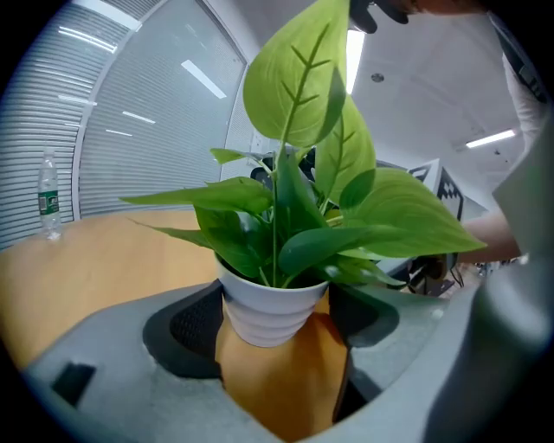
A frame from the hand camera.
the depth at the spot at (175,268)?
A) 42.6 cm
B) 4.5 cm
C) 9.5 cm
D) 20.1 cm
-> D
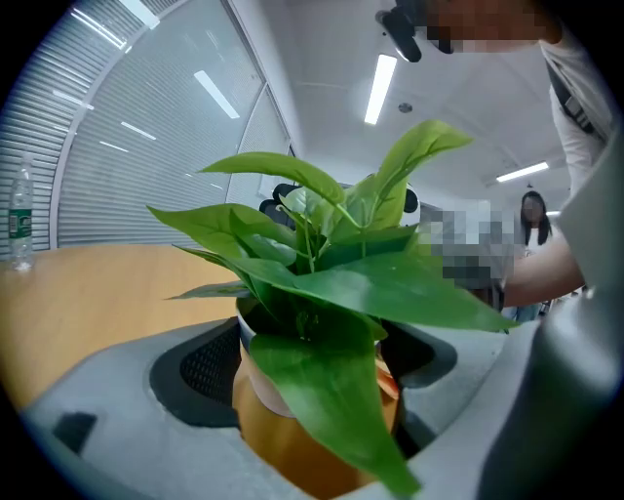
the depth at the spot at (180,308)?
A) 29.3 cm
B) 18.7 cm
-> B
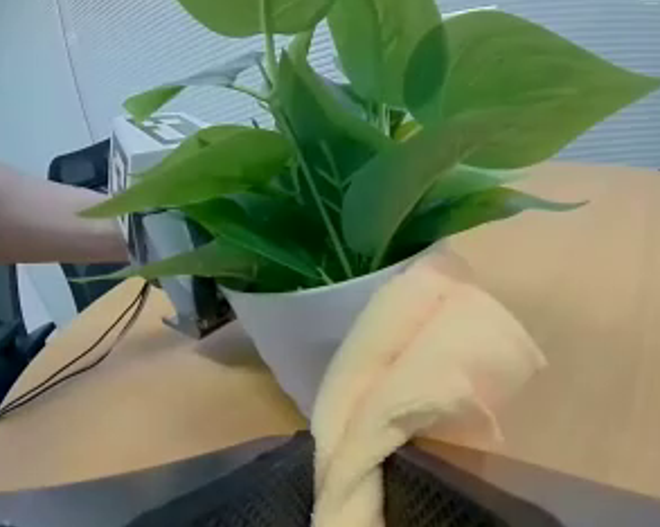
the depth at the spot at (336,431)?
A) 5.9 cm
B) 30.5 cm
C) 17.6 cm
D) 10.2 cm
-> D
